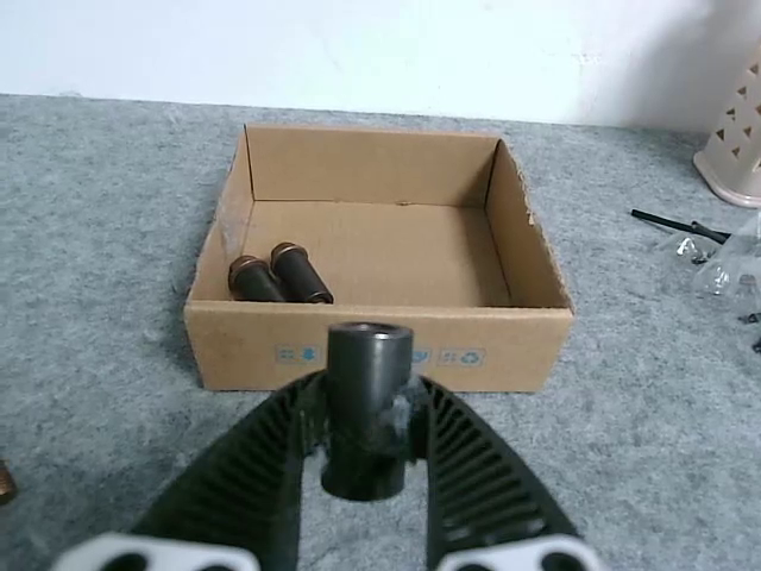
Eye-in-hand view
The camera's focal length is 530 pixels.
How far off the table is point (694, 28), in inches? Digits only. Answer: 3.2
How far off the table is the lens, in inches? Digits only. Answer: 7.8
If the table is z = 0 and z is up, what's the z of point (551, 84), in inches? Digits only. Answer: 1.2
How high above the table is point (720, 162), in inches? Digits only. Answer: 0.6
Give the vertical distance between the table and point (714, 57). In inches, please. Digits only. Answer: 2.4
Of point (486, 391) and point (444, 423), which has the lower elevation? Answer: point (486, 391)
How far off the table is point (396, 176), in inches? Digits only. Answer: 0.9
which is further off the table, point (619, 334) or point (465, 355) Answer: point (465, 355)
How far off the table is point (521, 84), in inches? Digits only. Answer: 1.2
